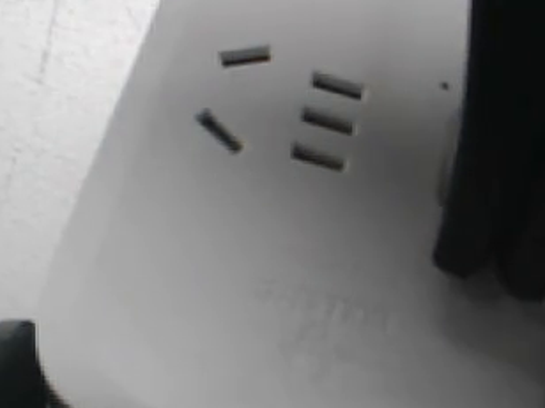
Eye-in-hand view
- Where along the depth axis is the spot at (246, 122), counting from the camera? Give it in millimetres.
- 115 millimetres.
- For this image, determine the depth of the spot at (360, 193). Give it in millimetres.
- It's roughly 112 millimetres from the lens.
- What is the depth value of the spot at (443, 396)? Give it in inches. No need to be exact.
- Roughly 4 inches from the viewpoint.
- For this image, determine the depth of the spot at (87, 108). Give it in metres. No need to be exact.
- 0.15 metres.
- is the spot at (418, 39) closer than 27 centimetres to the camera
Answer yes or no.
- Yes.
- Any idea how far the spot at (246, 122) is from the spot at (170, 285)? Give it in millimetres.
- Looks like 25 millimetres.
